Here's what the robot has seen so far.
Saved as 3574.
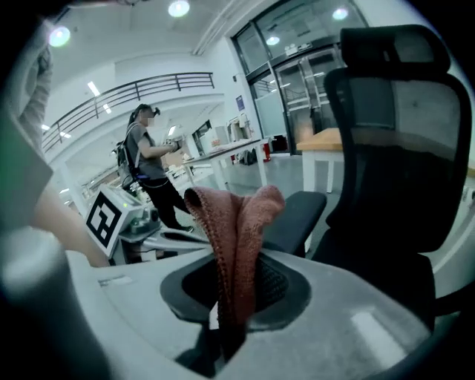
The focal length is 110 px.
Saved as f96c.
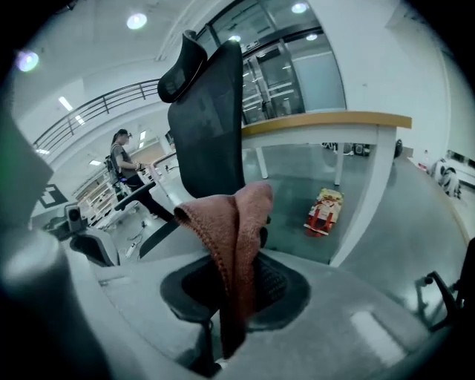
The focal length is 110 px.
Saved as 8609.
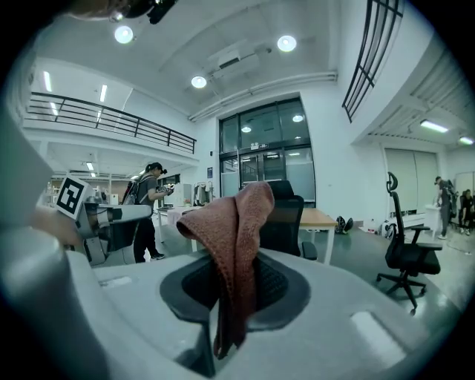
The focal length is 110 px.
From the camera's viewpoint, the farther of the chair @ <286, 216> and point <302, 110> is point <302, 110>.
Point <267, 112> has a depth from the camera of 12 ft.
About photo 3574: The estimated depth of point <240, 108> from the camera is 9 ft.
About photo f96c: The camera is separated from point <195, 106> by 1 ft.
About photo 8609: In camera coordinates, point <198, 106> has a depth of 13 ft.
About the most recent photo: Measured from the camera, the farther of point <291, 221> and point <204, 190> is point <204, 190>.
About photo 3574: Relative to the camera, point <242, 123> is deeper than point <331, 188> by 6 ft.
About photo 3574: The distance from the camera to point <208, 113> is 13 ft.
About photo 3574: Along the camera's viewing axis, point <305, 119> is 7 ft out.
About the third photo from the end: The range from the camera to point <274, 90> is 7 ft.
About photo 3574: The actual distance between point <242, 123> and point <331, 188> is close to 9 ft.
